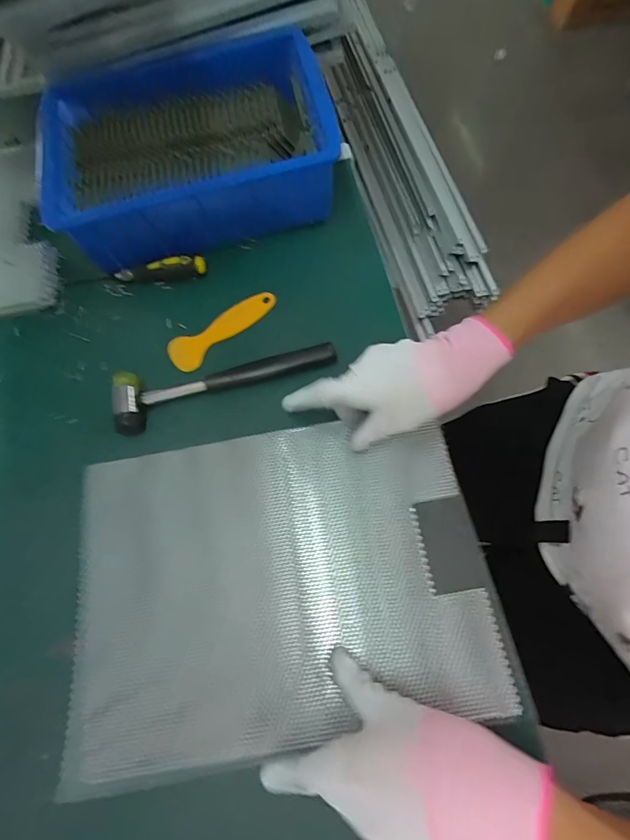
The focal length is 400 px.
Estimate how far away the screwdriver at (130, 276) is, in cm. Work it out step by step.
Opposite edges: (71, 283), (205, 261)
Actual size across the view ~ 15.0 cm
Size in pixels = sqrt((205 - 71)**2 + (283 - 261)**2) = 136 px
Distance from the camera = focal length * actual size / size in pixels = 400 * 15.0 / 136 = 44.1 cm
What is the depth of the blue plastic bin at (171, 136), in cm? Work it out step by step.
Opposite edges: (40, 193), (338, 119)
Actual size across the view ~ 34.9 cm
Size in pixels = sqrt((338 - 40)**2 + (193 - 119)**2) = 307 px
Distance from the camera = focal length * actual size / size in pixels = 400 * 34.9 / 307 = 45.5 cm
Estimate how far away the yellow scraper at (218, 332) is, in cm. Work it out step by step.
Opposite edges: (169, 360), (277, 300)
Actual size across the view ~ 13.1 cm
Size in pixels = sqrt((277 - 169)**2 + (360 - 300)**2) = 124 px
Distance from the camera = focal length * actual size / size in pixels = 400 * 13.1 / 124 = 42.3 cm
